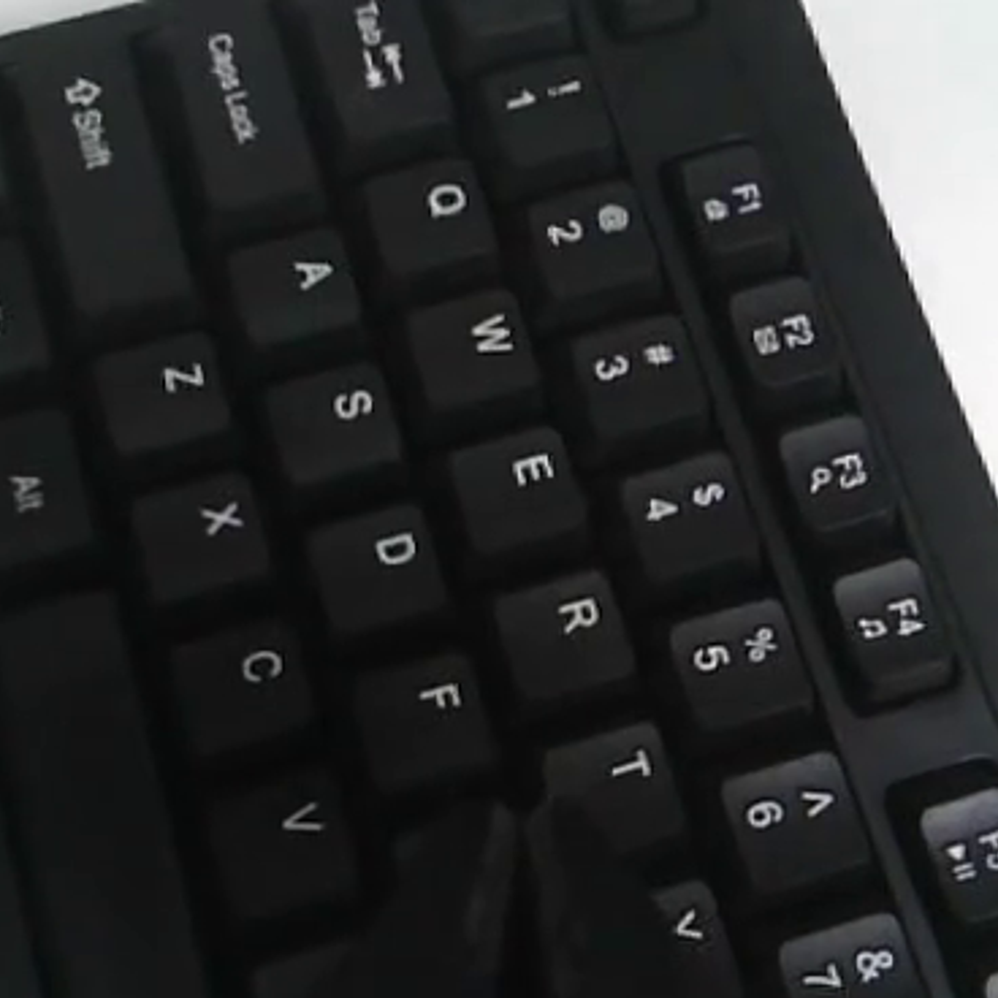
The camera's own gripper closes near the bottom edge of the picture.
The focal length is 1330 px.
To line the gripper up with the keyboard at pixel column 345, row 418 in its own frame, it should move 20 millimeters left and 37 millimeters up.
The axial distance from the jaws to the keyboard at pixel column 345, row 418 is 61 millimeters.
